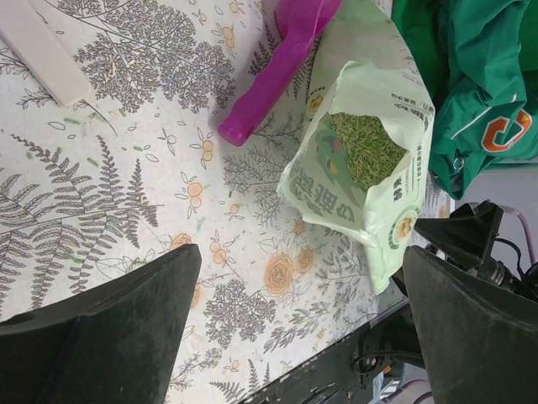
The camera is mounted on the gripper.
Q1. Is the gripper to the left of the purple scoop in the image? Reply YES or NO.
A1. NO

Q2. How far does the arm still need to advance before the fingertips are even with the light green printed bag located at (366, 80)? Tell me briefly.
A2. 174 millimeters or so.

Q3. Give the along-axis distance from the fingertip plane to the purple scoop. Tell me briefly.
A3. About 186 millimeters.

Q4. Which side of the fingers is the light green printed bag on, and how far over? Tell me briefly.
A4. Estimate: 48 millimeters to the right.

